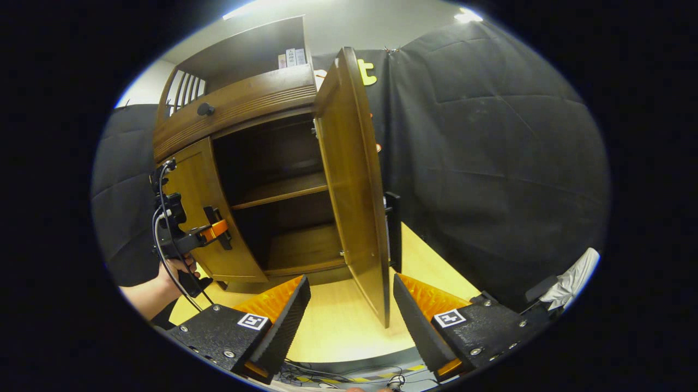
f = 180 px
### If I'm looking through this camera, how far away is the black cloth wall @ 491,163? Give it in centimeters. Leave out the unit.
51.2

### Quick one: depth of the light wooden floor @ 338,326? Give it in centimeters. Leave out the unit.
35.5

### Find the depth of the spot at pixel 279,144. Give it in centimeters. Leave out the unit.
64.2

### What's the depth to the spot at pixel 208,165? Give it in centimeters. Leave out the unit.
36.3

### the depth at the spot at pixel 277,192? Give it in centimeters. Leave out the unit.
44.9

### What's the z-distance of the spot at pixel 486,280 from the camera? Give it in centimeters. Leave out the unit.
55.3

